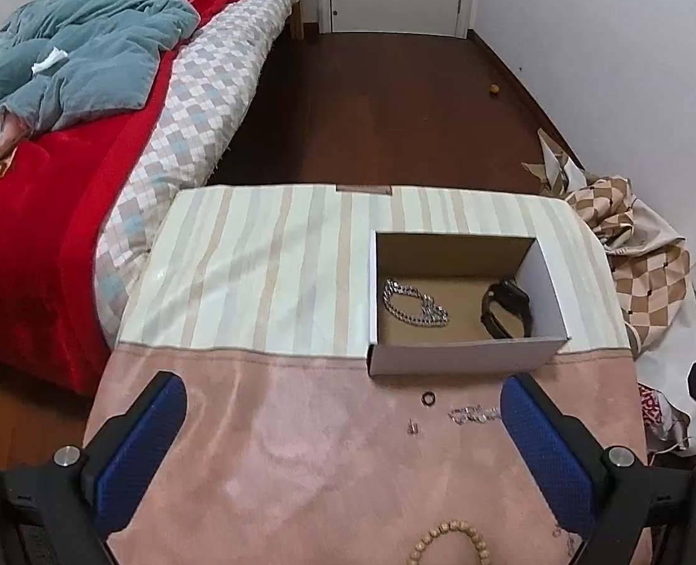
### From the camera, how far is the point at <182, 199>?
The point at <182, 199> sits about 18.9 in away.

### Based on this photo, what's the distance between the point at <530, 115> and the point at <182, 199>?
Just about 59.8 in.

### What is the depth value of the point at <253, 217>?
Estimated at 18.0 in.

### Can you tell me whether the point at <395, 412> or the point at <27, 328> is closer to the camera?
The point at <395, 412> is closer.

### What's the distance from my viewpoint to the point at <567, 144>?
47.0 in.

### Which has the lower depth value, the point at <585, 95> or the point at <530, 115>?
The point at <585, 95> is the nearer one.

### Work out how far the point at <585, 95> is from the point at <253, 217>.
I get 47.8 in.

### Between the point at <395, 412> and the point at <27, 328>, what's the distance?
They're about 20.7 in apart.

